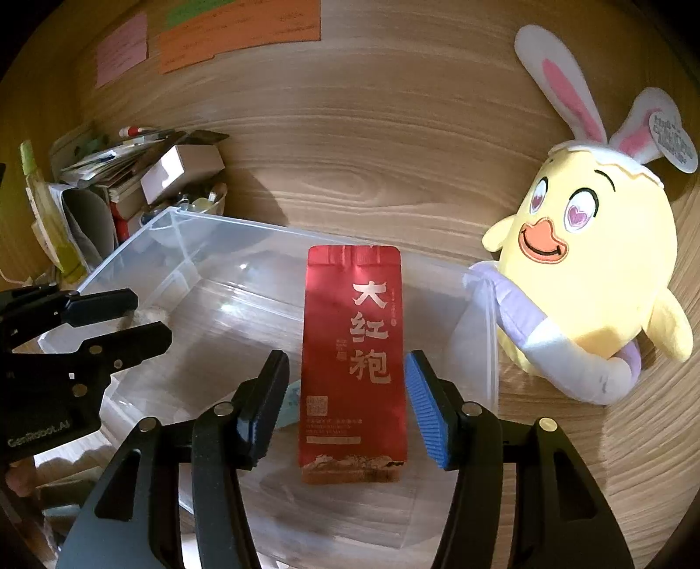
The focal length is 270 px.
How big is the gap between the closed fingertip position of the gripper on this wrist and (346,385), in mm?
12

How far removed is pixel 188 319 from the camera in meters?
0.21

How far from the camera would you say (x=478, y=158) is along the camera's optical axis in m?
0.20

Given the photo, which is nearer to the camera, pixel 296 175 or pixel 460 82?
pixel 460 82

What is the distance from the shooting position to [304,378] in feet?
0.43

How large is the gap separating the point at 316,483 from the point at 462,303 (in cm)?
13.9

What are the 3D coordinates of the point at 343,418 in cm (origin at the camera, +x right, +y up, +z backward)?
(-0.1, -6.3, -12.3)

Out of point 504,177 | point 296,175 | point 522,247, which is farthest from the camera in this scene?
point 296,175

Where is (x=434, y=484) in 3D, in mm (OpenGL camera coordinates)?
(53, -116, -125)

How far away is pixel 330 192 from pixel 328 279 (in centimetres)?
15.3

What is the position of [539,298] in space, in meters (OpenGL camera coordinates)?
(0.113, -0.005, -0.128)

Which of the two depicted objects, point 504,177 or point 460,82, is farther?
point 504,177

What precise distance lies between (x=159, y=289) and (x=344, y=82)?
247mm

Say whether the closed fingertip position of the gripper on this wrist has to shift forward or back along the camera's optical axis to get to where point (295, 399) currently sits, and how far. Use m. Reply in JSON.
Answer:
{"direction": "forward", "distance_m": 0.023}

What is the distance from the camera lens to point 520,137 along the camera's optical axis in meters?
0.17

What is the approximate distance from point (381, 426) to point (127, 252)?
213mm

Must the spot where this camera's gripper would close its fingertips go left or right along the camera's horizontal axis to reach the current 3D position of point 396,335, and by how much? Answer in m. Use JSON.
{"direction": "right", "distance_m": 0.026}

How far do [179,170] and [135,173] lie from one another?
76mm

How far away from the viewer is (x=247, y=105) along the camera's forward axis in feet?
0.71

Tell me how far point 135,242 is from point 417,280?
213 mm

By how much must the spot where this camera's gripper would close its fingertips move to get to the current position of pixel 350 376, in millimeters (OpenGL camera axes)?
(1, -7, -4)

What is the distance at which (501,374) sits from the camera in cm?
17.9

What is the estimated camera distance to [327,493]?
4.79 inches

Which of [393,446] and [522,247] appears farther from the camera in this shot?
[522,247]

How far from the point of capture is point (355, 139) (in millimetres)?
225

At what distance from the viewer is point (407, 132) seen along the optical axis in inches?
8.22

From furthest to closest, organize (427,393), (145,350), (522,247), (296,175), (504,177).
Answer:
(296,175)
(504,177)
(522,247)
(145,350)
(427,393)
